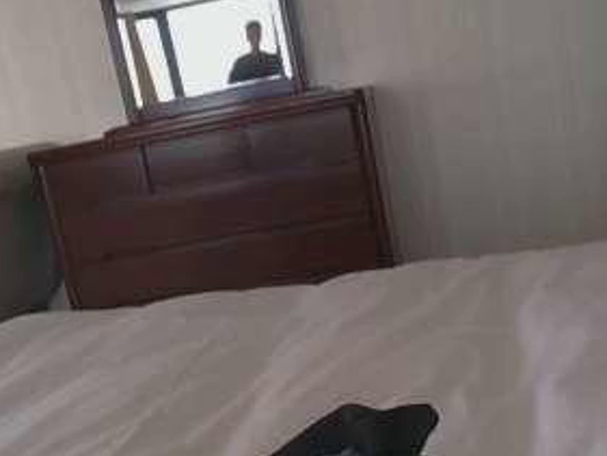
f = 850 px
How far away from the viewer does point (48, 161) sit? -> 9.6 feet.
From where this photo was taken, how far away is point (379, 145)? -> 10.7 feet.
Farther one, point (5, 349) or point (558, 238)? -> Point (558, 238).
